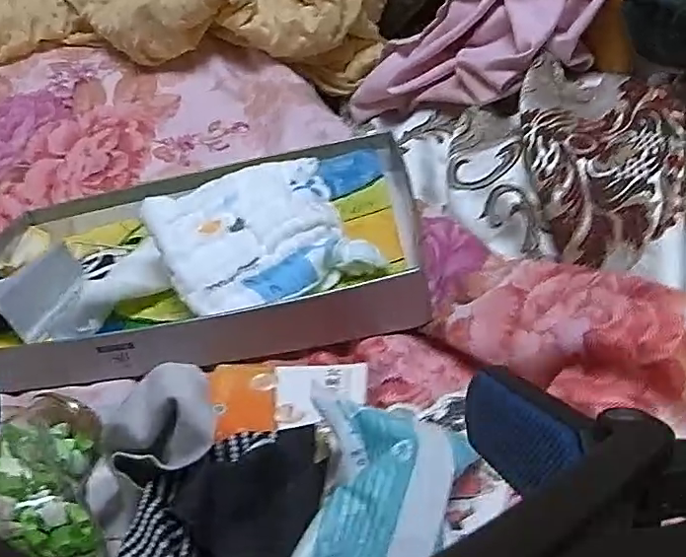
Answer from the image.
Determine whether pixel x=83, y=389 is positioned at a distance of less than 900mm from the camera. Yes
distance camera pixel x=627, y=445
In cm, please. Roughly 8.7cm
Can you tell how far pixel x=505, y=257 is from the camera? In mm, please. Roughly 457mm
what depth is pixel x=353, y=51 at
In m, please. Roughly 0.830m
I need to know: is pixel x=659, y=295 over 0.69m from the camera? No
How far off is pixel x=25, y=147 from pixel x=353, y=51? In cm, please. Roughly 39.3cm
